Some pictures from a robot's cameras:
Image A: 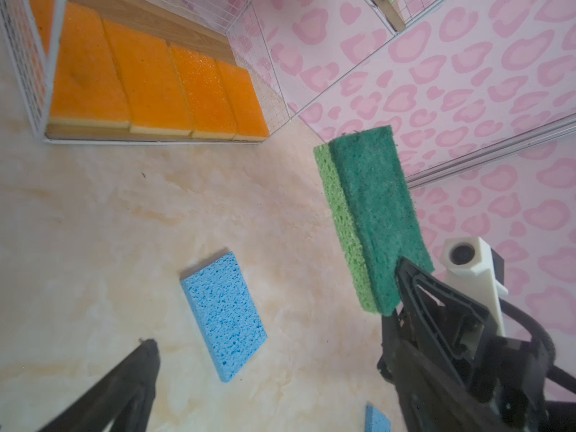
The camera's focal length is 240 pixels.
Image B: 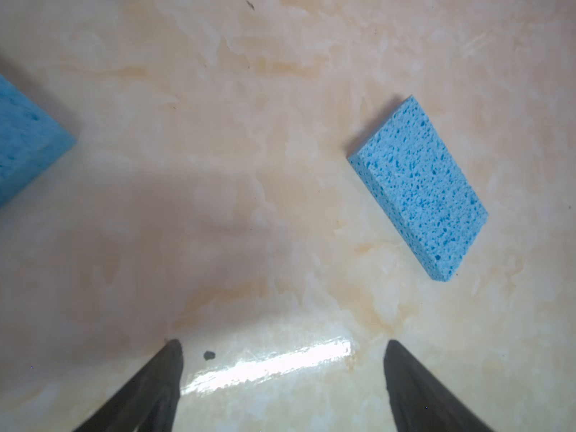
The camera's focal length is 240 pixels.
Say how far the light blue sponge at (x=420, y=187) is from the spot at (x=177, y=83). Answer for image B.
185 mm
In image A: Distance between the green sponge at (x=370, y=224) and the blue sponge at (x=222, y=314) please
207 mm
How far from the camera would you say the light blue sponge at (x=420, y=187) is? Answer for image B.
191 mm
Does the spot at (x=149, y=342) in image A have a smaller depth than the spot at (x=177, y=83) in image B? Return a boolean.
true
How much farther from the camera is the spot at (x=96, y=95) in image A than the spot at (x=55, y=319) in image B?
104 mm
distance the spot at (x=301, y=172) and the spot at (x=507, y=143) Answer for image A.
572 mm
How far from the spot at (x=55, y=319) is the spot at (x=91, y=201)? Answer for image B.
57 mm
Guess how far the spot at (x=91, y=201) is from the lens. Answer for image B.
126 mm
